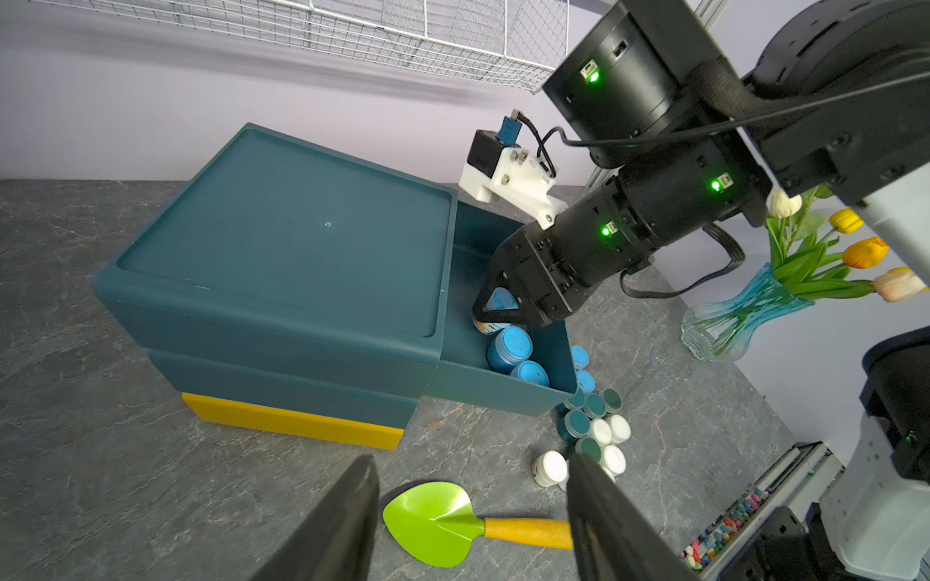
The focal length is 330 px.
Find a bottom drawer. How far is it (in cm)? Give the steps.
Position in the image: (291, 420)
Opposite edges: (188, 406), (399, 441)
Size in the image = sqrt((399 - 188)^2 + (441 - 406)^2) = 214 px
Actual size: about 20.3 cm
Depth = focal length * actual size / size in the image = 330 * 20.3 / 214 = 31.3 cm
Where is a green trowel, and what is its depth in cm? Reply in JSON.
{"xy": [428, 522], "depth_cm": 34.9}
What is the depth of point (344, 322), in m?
0.218
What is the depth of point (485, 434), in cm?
42.9
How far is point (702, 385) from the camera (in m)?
0.612
